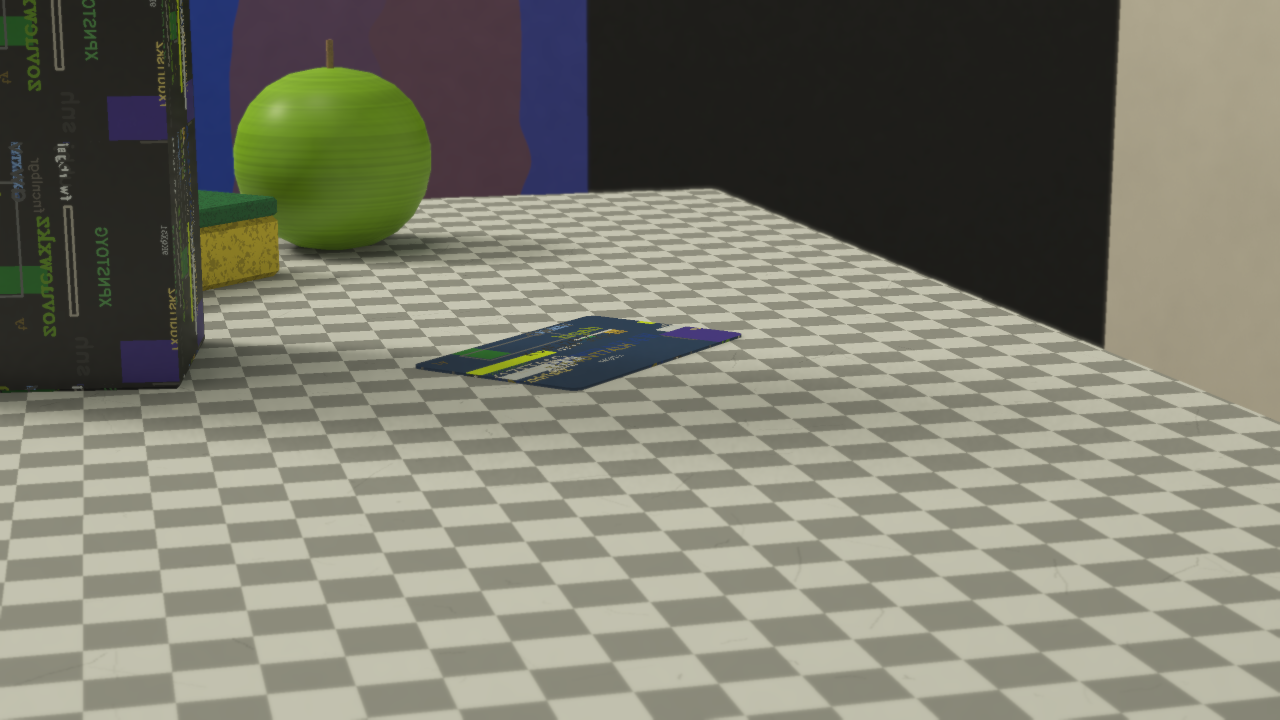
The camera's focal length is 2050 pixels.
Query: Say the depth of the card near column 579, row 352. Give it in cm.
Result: about 56.4 centimetres
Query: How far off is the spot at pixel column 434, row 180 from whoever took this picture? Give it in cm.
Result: about 119.2 centimetres
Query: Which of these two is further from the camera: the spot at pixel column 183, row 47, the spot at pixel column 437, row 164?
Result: the spot at pixel column 437, row 164
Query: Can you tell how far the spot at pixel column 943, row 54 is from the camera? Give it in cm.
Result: about 395.2 centimetres
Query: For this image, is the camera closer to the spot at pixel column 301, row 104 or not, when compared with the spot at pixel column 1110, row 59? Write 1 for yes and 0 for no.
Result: 1
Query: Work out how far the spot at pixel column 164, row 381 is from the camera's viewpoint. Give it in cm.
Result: about 52.3 centimetres
